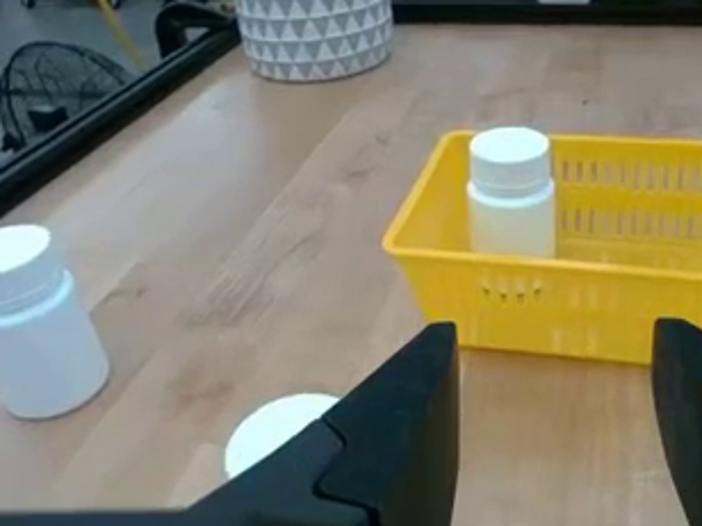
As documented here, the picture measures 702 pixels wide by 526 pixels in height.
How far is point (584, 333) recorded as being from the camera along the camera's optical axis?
0.288 meters

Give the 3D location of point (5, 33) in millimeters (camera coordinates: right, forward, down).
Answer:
(-1652, 3847, -1127)

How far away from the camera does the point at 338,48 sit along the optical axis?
605 mm

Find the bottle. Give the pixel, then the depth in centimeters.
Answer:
[511, 194], 29.6 centimeters

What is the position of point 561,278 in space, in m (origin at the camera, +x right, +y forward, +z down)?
(0.079, 0.270, 0.006)

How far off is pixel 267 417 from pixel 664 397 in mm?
133

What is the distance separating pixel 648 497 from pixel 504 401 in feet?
0.222

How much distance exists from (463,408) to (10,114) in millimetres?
1847

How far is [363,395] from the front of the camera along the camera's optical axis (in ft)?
0.272

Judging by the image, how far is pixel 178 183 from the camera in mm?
494

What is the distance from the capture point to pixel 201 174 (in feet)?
1.640

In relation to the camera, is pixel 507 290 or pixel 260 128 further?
pixel 260 128

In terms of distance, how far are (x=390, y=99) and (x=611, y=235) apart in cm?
26.0

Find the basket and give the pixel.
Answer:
(596, 249)

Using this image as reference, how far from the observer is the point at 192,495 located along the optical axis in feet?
0.921

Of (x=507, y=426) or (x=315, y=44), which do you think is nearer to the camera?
(x=507, y=426)

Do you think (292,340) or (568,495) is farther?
(292,340)

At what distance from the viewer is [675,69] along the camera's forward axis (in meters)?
0.561

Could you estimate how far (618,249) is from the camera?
1.170ft
